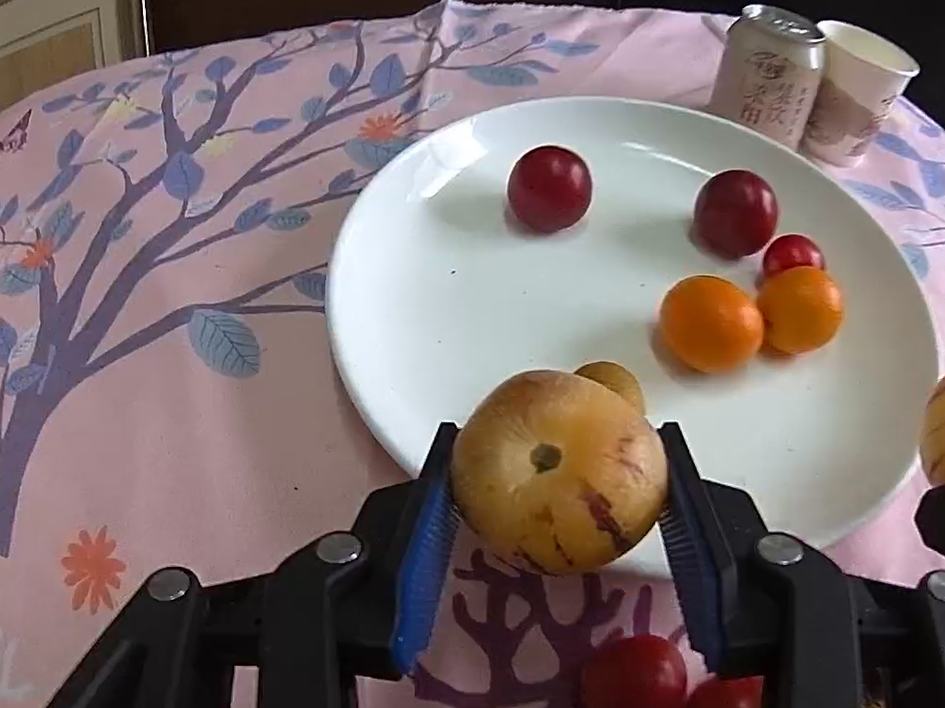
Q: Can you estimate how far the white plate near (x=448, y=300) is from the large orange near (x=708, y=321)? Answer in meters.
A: Roughly 0.106m in a straight line.
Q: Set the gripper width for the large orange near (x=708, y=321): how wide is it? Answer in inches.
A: I'd estimate 1.6in.
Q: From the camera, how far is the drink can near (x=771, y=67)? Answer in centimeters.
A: Somewhere near 30.2cm.
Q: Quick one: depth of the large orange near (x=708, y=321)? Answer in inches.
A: 8.2in.
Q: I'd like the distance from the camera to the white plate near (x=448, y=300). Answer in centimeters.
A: About 23.9cm from the camera.
